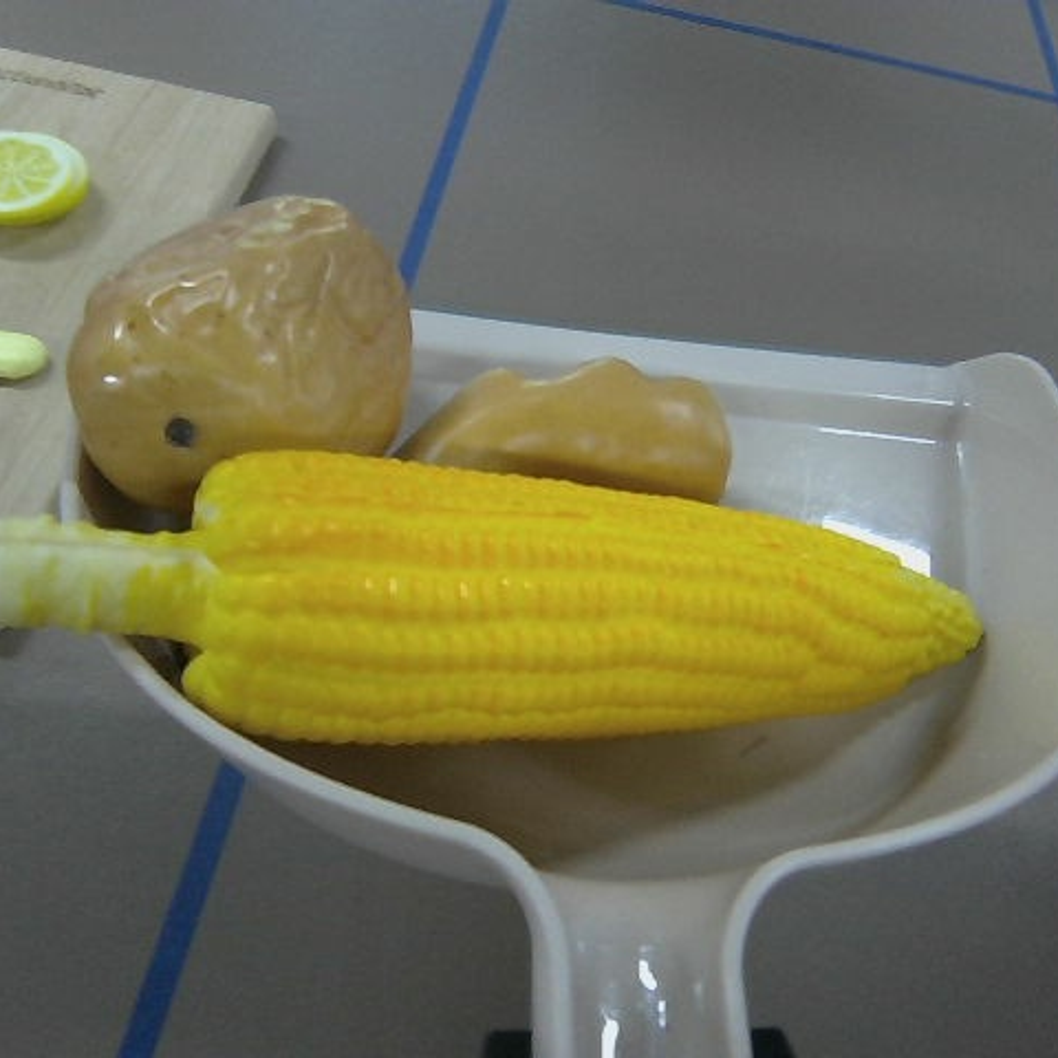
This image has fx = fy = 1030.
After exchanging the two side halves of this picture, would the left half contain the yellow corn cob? No.
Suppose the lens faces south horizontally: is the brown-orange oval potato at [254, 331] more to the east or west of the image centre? East.
